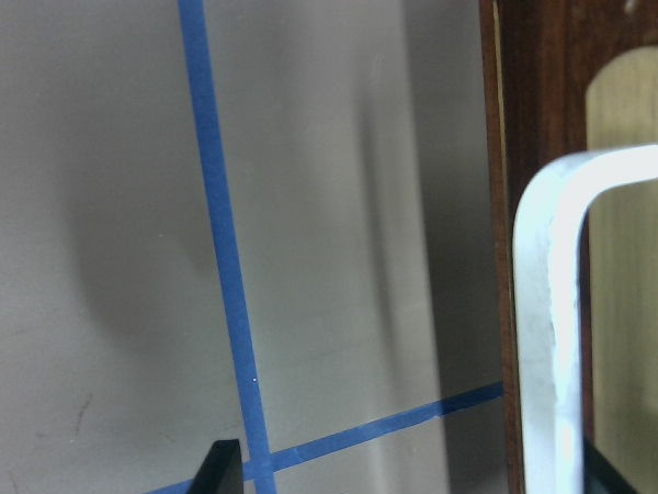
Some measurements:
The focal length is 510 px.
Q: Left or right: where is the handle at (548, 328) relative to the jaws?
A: right
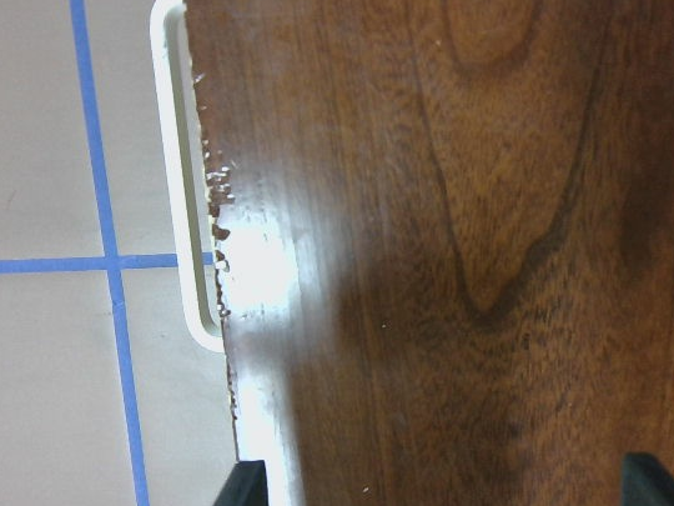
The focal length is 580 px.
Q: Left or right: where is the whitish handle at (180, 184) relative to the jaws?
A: left
